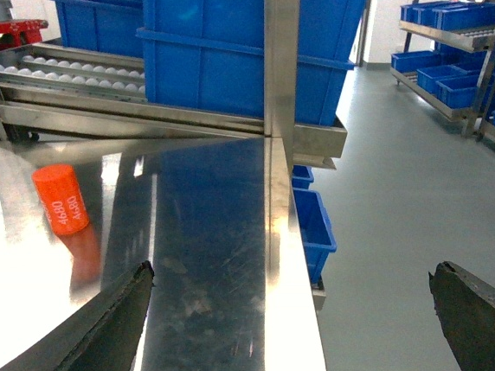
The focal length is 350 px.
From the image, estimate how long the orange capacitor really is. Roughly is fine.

0.09 m

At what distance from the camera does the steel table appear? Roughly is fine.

0.45 m

